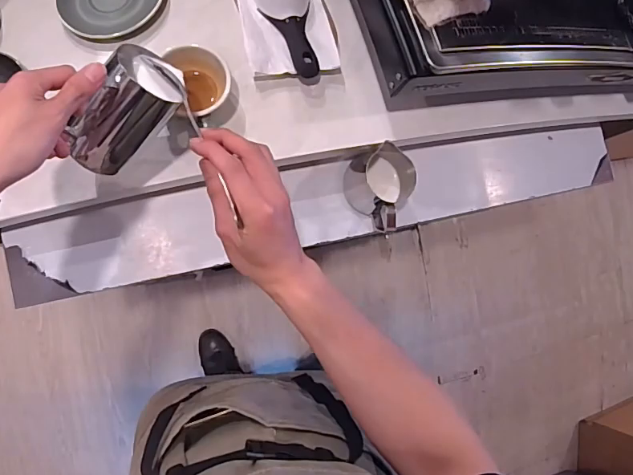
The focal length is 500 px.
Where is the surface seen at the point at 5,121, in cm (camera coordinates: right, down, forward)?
(-21.1, -8.7, 28.9)

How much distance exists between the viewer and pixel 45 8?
536mm

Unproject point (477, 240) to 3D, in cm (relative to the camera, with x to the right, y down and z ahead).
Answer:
(54.6, 0.4, 159.3)

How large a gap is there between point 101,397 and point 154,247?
932mm

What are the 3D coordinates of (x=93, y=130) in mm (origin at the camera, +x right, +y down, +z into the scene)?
(-205, -105, 425)

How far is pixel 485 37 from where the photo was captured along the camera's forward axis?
49.8 cm

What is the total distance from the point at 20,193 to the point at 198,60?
272mm

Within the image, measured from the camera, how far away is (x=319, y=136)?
0.589 m

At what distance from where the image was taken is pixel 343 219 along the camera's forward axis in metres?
0.665

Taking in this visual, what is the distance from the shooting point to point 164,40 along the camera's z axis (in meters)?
0.560

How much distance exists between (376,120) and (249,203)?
256 millimetres

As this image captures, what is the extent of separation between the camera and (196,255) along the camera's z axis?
634 millimetres

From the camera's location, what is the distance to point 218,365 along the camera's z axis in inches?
54.04

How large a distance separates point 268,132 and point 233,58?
0.339 feet

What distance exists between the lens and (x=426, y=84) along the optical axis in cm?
52.4

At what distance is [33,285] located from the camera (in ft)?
1.892
